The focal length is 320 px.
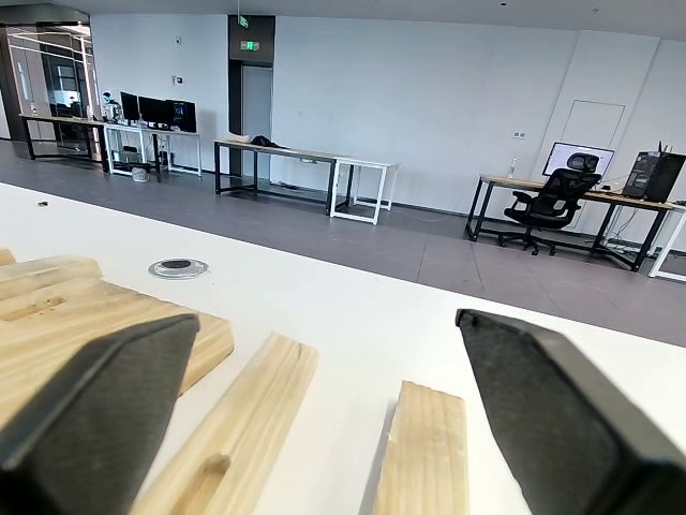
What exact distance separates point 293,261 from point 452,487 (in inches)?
11.26

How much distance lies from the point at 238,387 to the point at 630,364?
31.1cm

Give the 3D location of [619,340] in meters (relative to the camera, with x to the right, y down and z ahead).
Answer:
(0.259, 0.057, 0.301)

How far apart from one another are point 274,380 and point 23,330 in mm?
141

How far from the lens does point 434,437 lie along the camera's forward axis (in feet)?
0.500

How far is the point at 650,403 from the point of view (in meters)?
0.224

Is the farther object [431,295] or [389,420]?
[431,295]

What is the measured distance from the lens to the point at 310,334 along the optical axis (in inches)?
9.96

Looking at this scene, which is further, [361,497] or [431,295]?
[431,295]

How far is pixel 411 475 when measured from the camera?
0.134 metres

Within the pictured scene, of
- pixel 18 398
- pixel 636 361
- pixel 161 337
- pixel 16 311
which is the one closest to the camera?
pixel 161 337

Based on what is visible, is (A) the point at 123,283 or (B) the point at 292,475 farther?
(A) the point at 123,283

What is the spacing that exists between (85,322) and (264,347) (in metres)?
0.105

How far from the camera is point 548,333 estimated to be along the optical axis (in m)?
0.067

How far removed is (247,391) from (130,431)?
0.110 m

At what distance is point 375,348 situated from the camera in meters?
0.246

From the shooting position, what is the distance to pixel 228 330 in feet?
0.693

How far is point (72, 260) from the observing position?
26.0 centimetres

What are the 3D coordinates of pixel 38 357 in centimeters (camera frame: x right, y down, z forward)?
(-15.1, 3.9, 16.1)

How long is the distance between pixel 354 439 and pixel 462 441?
5.3 centimetres

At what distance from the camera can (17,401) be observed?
13.8cm

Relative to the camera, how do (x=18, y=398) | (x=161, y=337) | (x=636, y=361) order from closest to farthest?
(x=161, y=337), (x=18, y=398), (x=636, y=361)

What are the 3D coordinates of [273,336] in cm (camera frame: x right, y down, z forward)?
(-4.3, 3.7, 21.2)
